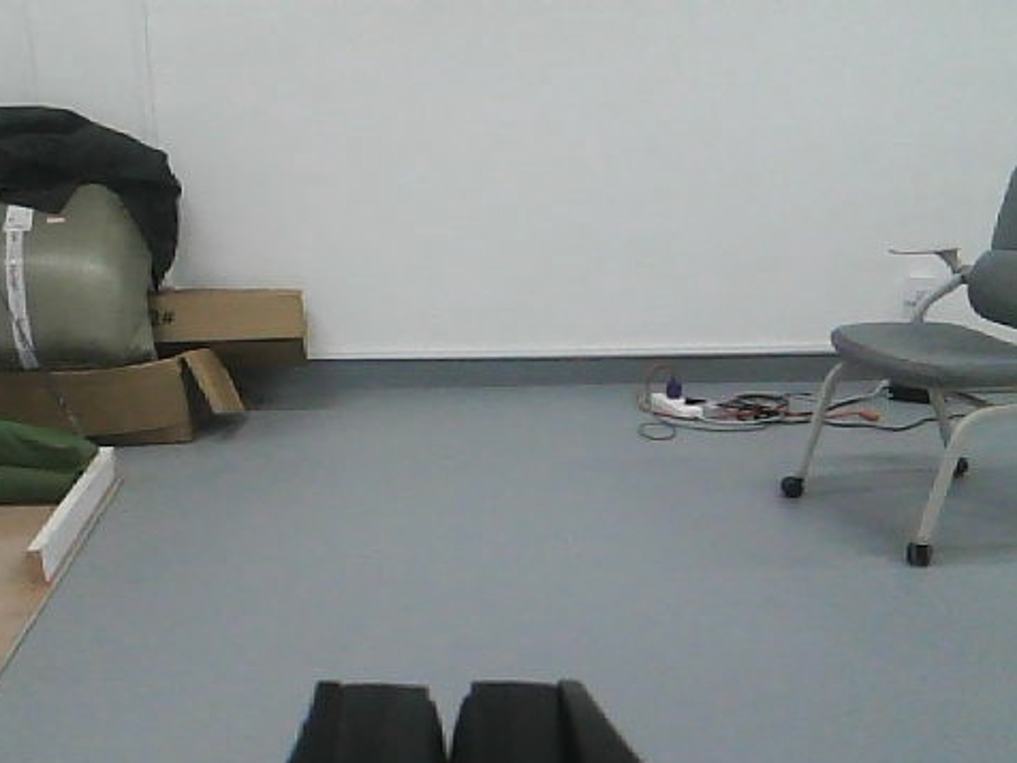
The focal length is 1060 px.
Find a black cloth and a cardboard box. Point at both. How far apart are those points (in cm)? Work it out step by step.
Black cloth: pixel (37, 150), depth ~ 301.2 cm
Cardboard box: pixel (246, 325), depth ~ 322.5 cm
Gap in the image plane ~ 71.4 cm
Depth gap = 322.5 - 301.2 = 21.3 cm
Distance = sqrt(gap in the image plane**2 + depth gap**2) = sqrt(71.4**2 + 21.3**2) = 74.5 cm
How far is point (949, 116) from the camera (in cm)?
339.9
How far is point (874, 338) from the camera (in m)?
2.48
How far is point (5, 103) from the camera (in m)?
3.25
